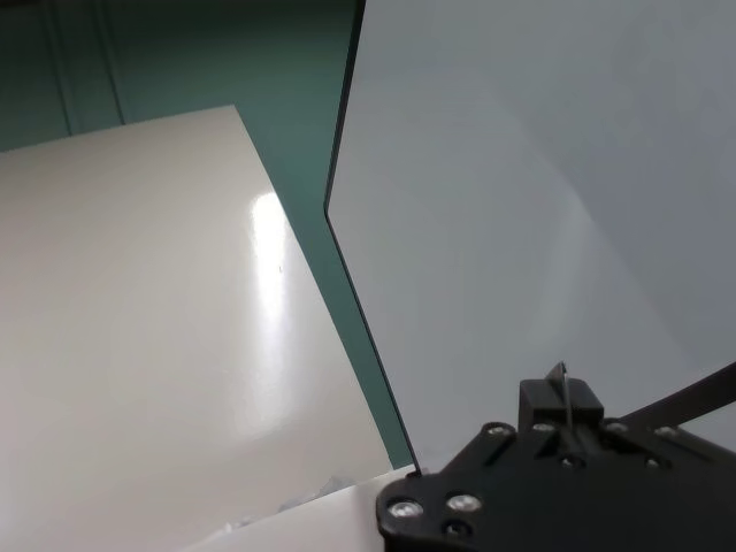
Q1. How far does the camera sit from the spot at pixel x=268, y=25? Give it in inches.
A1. approx. 88.2 in

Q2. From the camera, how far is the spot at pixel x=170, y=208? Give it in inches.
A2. approx. 69.4 in

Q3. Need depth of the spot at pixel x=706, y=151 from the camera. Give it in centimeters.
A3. approx. 32.6 cm

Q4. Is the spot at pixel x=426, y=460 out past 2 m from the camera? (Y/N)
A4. N

